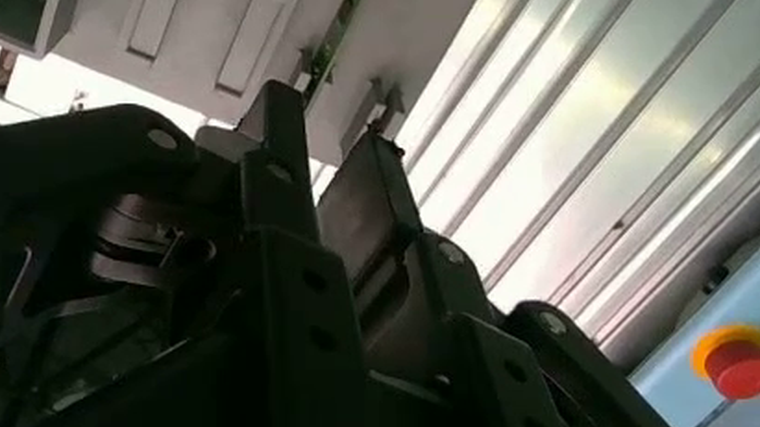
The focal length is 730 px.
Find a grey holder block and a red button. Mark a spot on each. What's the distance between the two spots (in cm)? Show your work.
Grey holder block: at (23, 21), depth ~ 31.0 cm
Red button: at (742, 372), depth ~ 35.3 cm
Offset in the image plane ~ 37.2 cm
Depth offset = 35.3 - 31.0 = 4.3 cm
Distance = sqrt(offset in the image plane**2 + depth offset**2) = sqrt(37.2**2 + 4.3**2) = 37.4 cm
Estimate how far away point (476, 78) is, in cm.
34.6
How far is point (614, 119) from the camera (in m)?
0.353
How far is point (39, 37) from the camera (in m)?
0.296
